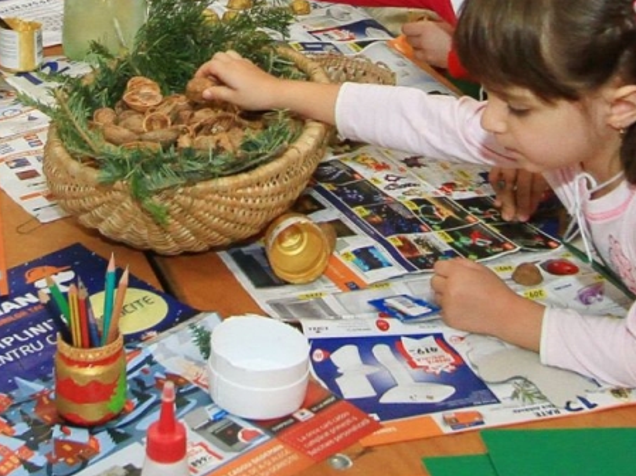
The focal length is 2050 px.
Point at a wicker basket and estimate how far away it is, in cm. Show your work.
Position in the image: (187, 203)
Edges: (58, 203), (310, 176)
Size in the image = √((310 - 58)² + (203 - 176)²) = 253 px
Physical size ≈ 25.1 cm
Distance from the camera = focal length × physical size / size in the image = 2050 × 25.1 / 253 = 203.4 cm
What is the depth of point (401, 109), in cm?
212.9
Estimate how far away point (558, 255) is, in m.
2.09
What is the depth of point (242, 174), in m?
2.01
